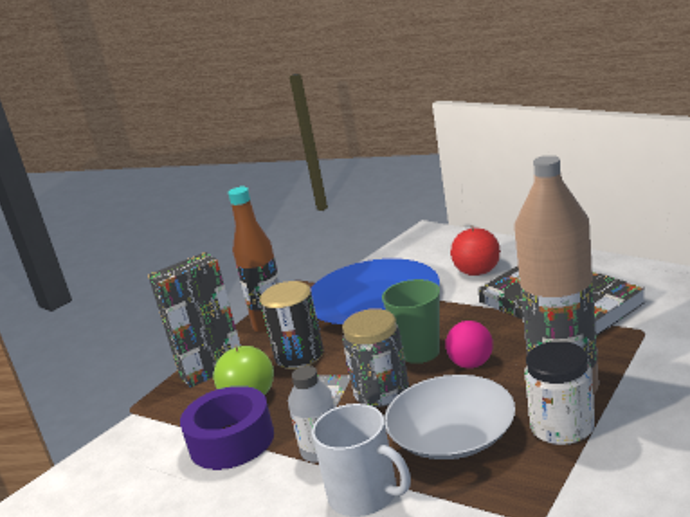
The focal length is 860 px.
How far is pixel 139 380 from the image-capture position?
112.17 inches

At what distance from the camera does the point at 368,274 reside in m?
1.469

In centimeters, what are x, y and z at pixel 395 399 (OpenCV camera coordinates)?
(6.4, 17.8, 108.4)

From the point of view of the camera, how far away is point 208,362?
1.265 meters

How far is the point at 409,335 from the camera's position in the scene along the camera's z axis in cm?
118.6

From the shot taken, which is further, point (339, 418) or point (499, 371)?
point (499, 371)

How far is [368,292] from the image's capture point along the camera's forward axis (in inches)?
55.96

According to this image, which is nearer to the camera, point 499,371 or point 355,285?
point 499,371

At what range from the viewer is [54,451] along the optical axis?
2575mm

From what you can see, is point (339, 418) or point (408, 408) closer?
point (339, 418)

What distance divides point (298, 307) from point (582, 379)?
42.6cm

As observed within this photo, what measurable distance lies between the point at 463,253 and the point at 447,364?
0.247m

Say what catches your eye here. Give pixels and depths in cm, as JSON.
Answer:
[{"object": "box", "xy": [195, 316], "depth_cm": 123.3}, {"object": "bottle", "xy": [308, 408], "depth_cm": 102.0}, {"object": "jar", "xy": [559, 391], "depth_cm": 95.7}]

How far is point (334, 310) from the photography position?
1.382 metres

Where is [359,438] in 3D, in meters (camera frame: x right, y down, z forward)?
(0.017, 0.211, 1.003)

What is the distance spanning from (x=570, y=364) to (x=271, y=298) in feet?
1.490

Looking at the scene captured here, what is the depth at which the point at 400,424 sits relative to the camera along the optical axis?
3.492ft

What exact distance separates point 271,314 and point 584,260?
0.455 meters
